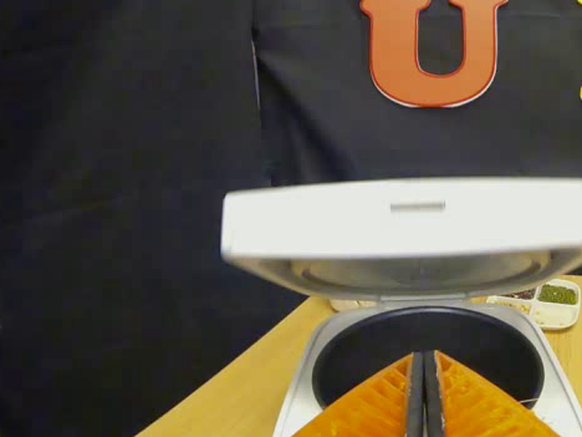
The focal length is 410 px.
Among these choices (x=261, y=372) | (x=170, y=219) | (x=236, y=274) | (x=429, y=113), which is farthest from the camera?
(x=236, y=274)

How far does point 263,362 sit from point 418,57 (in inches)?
26.94

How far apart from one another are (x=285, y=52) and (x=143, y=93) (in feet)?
1.113

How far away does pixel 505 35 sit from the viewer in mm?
591

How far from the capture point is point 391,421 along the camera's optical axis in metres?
0.103

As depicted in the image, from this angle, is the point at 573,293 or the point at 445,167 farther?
the point at 445,167

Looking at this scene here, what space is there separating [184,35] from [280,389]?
75.5 centimetres

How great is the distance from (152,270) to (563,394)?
0.801 m

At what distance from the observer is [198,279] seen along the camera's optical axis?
35.47 inches

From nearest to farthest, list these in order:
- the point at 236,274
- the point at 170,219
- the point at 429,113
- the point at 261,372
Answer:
the point at 261,372
the point at 429,113
the point at 170,219
the point at 236,274

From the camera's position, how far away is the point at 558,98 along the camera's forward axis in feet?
1.890

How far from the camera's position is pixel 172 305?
2.876 ft

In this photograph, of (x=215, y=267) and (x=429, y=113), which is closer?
(x=429, y=113)

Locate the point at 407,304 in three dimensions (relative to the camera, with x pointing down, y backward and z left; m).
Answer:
(0.097, -0.368, -0.109)

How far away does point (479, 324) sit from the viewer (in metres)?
0.325

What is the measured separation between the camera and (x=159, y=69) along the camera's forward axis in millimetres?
747

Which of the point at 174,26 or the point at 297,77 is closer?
the point at 174,26

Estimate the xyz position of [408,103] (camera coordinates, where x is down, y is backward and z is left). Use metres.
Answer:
(-0.263, -0.743, -0.228)

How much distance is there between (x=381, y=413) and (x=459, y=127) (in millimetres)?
718

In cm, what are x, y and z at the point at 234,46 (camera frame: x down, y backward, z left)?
(-42.2, -82.2, 15.6)

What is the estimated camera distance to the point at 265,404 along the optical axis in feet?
1.482

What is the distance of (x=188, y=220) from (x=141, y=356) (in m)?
0.379

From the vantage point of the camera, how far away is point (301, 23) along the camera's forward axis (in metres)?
0.799
